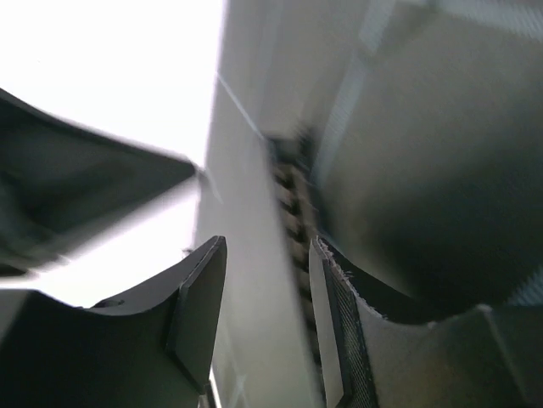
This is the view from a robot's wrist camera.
(1) What is the direct line distance between the spot at pixel (73,365) and the spot at pixel (249,330) in m? Leave out the unit.
Solution: 0.26
(2) Now determine: the spot at pixel (344,178) or the spot at pixel (394,298), which is farther from the camera?
Solution: spot at pixel (344,178)
(3) Which is further off, the spot at pixel (409,253) or the spot at pixel (73,365)?
Solution: spot at pixel (409,253)
(4) Which of the spot at pixel (433,204) or the spot at pixel (249,330) is the shorter distance from the camera?
Solution: spot at pixel (433,204)
(5) If you measured straight from the spot at pixel (433,204) to the spot at pixel (409,253) with a ruler, what would you get in m? Leave out the unit.
Solution: 0.02
